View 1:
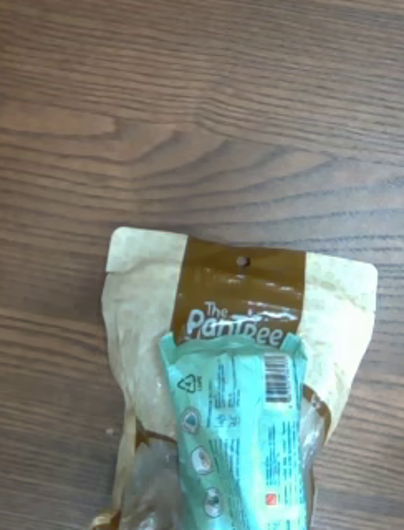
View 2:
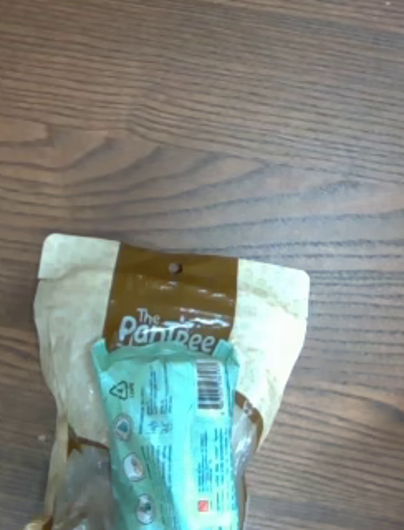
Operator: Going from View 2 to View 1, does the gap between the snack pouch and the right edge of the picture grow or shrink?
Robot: shrink
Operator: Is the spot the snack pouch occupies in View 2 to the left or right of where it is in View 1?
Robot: left
